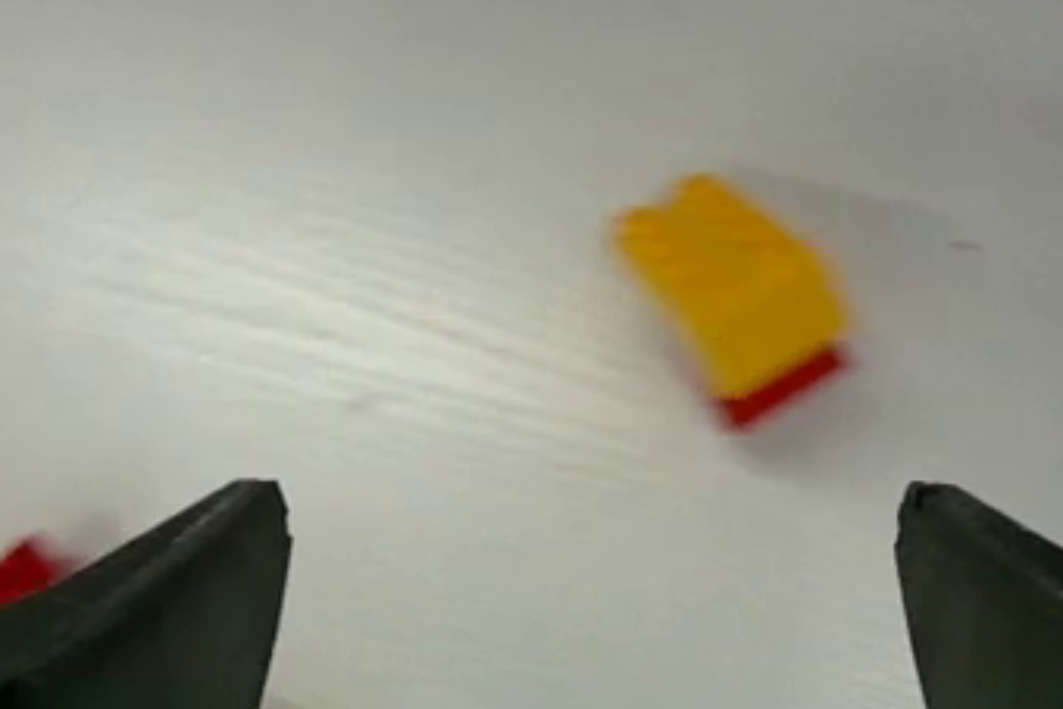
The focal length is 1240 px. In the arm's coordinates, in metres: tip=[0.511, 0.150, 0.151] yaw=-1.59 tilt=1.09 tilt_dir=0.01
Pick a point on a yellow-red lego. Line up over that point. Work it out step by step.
Yellow-red lego: at (745, 292)
Where the gripper would land: (631, 570)
Offset right in the picture ≈ 0.026 m
Offset up in the picture ≈ 0.052 m
Picture right, in the arm's axes = (cos(yaw), sin(yaw)) = (cos(-1.59), sin(-1.59)) = (-0.019, -1.000)
Picture up, in the arm's axes = (-sin(yaw), cos(yaw)) = (1.000, -0.019)
Move = offset right × picture right + offset up × picture up = 0.026 × (-0.019, -1.000) + 0.052 × (1.000, -0.019) = (0.052, -0.027) m
Target = tip + move = (0.511, 0.150) + (0.052, -0.027) = (0.563, 0.123) m
Distance to move = √(0.052² + (-0.027)²) = 0.059 m
Lined up to begin with (within 0.02 m)? 0.059 ≥ 0.02, so no
